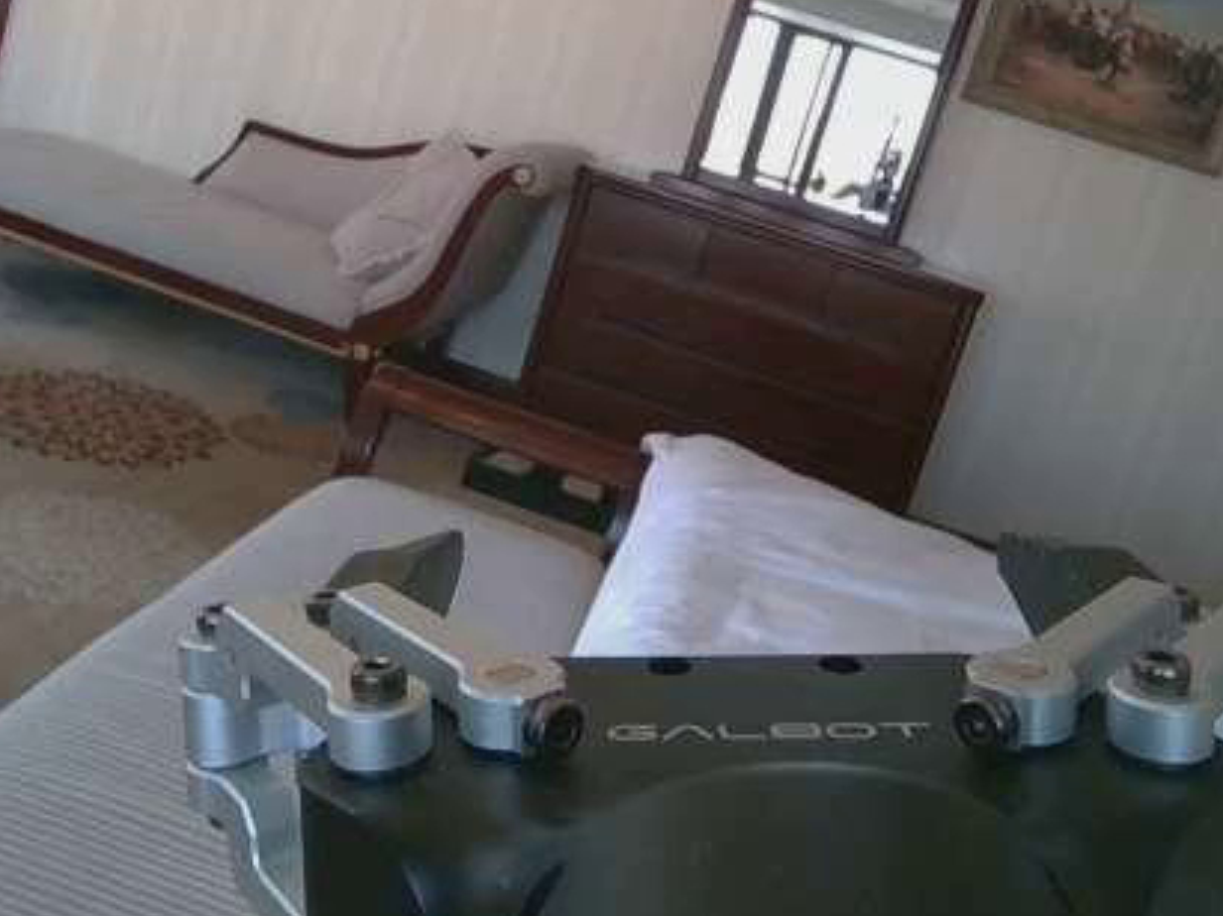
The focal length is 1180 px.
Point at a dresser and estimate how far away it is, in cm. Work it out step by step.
Pixel: (700, 316)
Edges: (552, 278), (941, 408)
Apparent size = √((941 - 552)² + (408 - 278)²) = 410 px
True size ≈ 113.7 cm
Depth = focal length × true size / apparent size = 1180 × 113.7 / 410 = 327.2 cm
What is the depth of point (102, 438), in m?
2.642
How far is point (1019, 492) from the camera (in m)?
3.693
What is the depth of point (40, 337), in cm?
310.6
